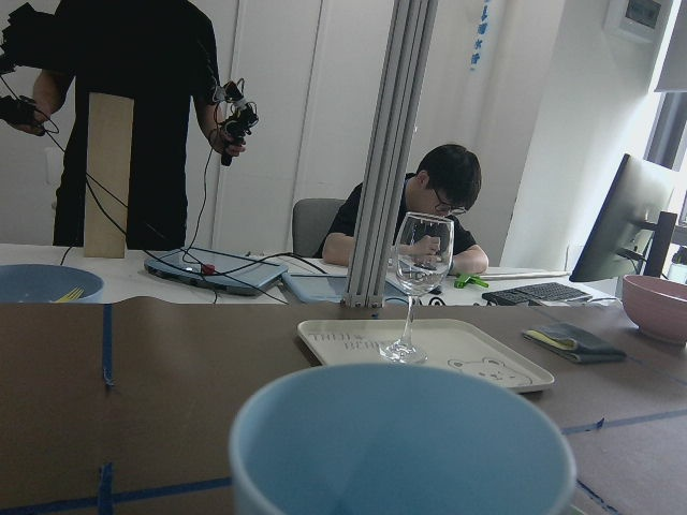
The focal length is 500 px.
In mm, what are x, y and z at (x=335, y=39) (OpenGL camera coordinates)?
(-46, 1173, -2644)

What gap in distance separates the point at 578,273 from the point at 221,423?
99.1 cm

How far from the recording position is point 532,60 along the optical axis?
2.520m

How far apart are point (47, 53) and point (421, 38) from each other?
83.8 centimetres

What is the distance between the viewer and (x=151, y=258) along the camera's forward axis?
1217 mm

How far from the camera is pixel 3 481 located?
359 millimetres

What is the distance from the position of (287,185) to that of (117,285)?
1.786 m

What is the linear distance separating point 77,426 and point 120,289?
656 mm

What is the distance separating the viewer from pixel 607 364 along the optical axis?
2.589 ft

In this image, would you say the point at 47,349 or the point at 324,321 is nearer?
the point at 47,349

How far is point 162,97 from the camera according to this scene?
3.961 ft

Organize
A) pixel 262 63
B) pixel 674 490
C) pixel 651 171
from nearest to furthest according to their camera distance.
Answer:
pixel 674 490 → pixel 651 171 → pixel 262 63

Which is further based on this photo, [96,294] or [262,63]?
[262,63]

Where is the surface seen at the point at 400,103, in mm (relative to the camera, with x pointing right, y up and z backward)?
(88, 245, -778)

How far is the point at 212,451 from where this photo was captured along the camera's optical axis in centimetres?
43.0

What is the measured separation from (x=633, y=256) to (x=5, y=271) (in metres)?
1.429

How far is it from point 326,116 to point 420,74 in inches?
80.77

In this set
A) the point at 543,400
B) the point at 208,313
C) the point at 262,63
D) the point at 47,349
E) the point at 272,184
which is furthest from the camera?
the point at 272,184

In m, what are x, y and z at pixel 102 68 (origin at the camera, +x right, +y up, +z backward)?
(-0.549, 0.438, -1.133)

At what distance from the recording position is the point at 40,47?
1.077 metres

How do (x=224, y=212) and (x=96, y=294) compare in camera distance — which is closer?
(x=96, y=294)

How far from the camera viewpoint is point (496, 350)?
0.764 m

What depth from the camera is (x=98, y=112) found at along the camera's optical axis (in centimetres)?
115.7
